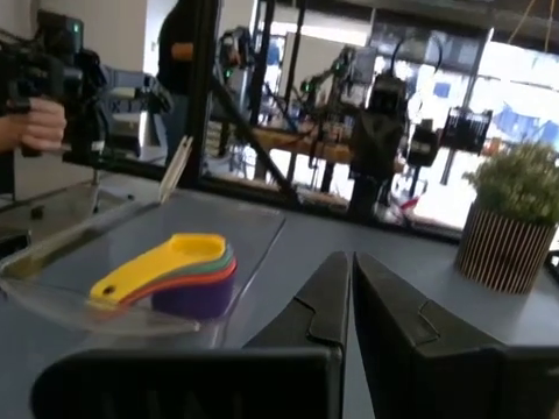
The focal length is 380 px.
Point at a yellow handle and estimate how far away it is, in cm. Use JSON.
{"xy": [190, 249], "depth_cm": 36.6}
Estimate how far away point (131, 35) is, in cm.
270.2
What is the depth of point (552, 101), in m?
3.927
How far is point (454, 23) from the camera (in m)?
3.991
